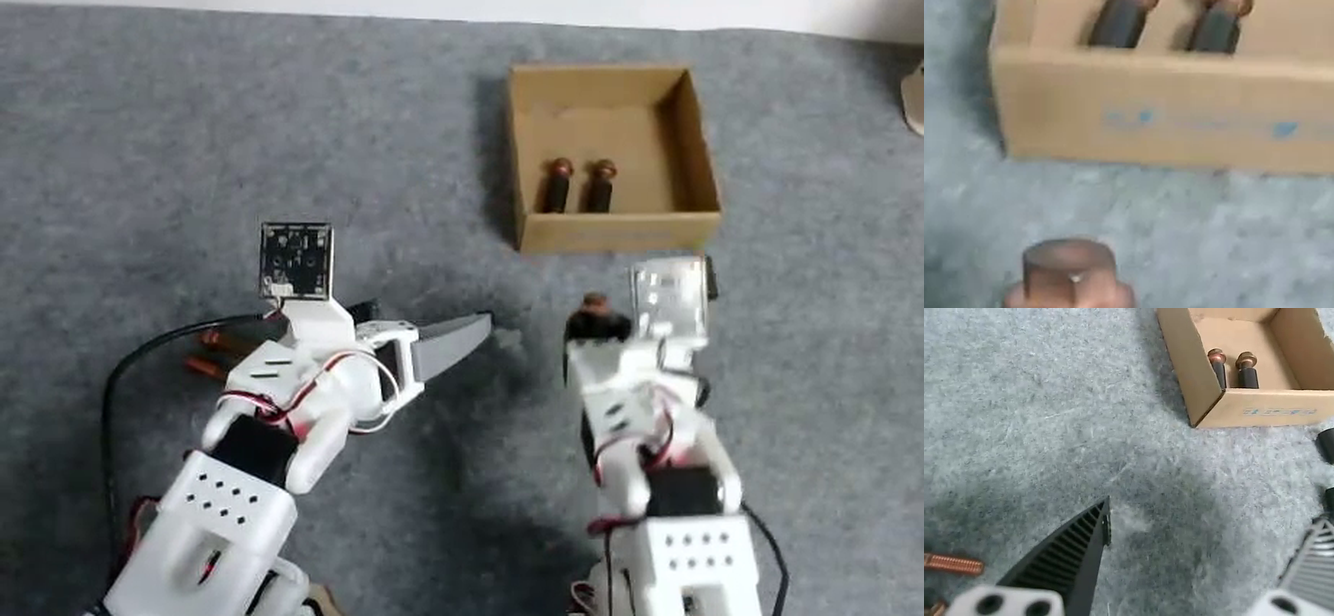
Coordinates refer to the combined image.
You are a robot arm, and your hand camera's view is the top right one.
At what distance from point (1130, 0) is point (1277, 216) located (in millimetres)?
97

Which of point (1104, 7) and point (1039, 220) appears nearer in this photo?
point (1039, 220)

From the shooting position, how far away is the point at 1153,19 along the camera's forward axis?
282mm

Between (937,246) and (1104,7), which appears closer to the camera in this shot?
(937,246)

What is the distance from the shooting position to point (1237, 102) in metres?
0.212

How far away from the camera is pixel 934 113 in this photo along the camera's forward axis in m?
0.253

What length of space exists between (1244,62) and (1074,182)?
0.072 meters

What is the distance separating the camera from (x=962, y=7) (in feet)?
0.937

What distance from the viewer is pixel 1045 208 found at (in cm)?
23.2

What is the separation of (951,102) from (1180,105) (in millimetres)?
92

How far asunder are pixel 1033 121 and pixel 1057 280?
0.410 feet

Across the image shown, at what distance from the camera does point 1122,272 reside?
0.219 meters

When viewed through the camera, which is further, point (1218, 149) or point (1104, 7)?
point (1104, 7)

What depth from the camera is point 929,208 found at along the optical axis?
0.757 feet

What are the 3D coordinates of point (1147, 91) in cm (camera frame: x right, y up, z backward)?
(0.6, 1.8, -21.0)

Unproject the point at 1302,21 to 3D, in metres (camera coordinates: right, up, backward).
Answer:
(0.069, 0.053, -0.283)

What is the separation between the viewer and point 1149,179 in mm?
240

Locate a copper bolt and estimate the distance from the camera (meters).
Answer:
(1068,286), 0.103 meters
